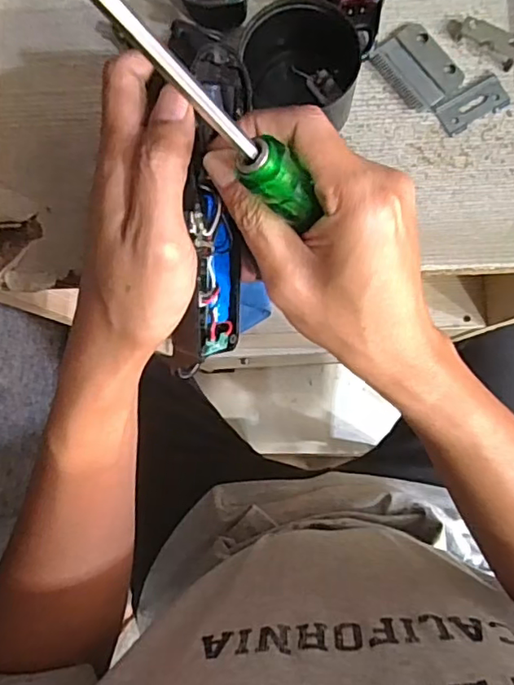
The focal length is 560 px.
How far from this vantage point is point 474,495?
1.051 feet

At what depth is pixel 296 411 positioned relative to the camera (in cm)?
118.0

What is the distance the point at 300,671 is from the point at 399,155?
280 mm

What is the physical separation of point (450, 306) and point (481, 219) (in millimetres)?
278

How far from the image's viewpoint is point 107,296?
0.254 metres

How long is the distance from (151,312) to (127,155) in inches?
2.72

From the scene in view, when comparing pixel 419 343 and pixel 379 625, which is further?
pixel 379 625

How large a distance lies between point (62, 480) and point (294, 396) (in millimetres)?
899

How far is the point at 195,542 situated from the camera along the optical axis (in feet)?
1.900

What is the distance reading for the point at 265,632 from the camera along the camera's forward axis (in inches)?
12.66

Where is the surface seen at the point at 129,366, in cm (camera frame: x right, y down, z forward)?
(-6.1, 1.1, 27.3)

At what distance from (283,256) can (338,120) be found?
10.7 centimetres

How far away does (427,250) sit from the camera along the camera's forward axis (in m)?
0.309

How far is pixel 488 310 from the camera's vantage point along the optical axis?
0.566 m

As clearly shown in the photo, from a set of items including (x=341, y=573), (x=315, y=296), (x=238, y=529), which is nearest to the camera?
(x=315, y=296)

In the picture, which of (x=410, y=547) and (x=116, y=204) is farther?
(x=410, y=547)

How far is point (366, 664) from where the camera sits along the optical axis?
11.18 inches

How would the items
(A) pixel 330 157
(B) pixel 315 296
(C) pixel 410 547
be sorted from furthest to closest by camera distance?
1. (C) pixel 410 547
2. (B) pixel 315 296
3. (A) pixel 330 157

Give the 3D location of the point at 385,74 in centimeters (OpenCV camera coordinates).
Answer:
(7.4, -15.3, 31.6)

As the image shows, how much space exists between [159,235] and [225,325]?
0.081 meters

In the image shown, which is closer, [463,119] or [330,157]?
[330,157]

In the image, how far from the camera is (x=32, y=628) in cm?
33.9

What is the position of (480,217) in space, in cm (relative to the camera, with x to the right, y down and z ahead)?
(12.5, -7.0, 30.9)
